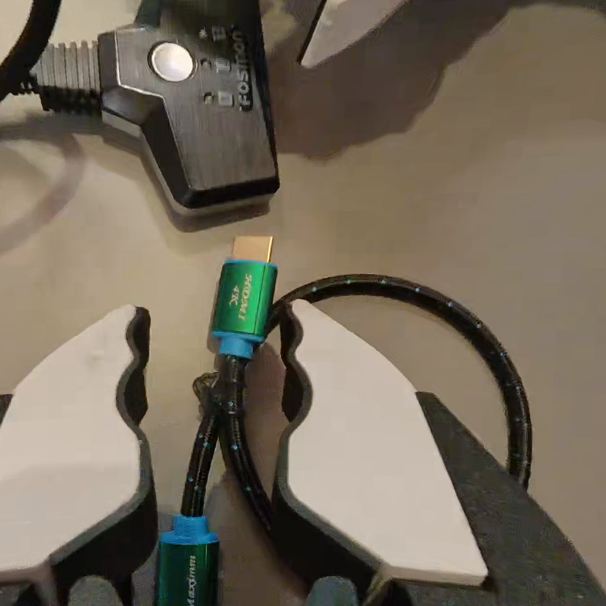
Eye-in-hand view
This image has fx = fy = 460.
How far does point (316, 279) lie from the point of view of this shot (centimetres)? Tell me briefly.
Approximately 18.5 centimeters.
How far does point (438, 424) lie from the point of view of this shot (centimetres)? Tell me briefly.
Approximately 8.9 centimeters.
How far does point (531, 61) lie from the point of view of this shot (centimetres)? Tell me briefly.
Approximately 24.6 centimeters.
How far does point (473, 480) lie from the point of view of this shot (centimetres)? Tell me briefly.
Approximately 7.8 centimeters.
